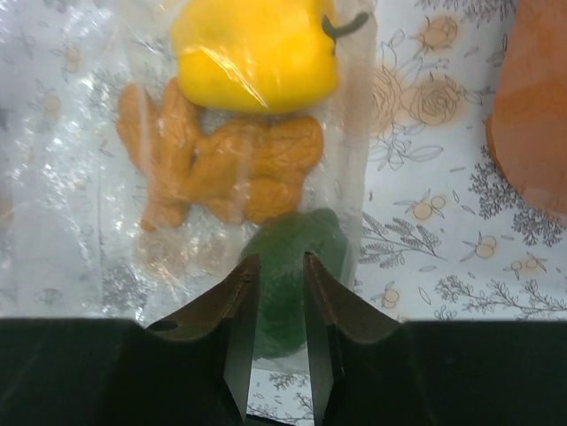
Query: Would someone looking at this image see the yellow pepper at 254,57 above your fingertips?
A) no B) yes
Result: B
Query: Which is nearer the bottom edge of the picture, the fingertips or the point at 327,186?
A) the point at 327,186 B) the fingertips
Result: B
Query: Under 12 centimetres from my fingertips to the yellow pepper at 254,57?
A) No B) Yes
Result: B
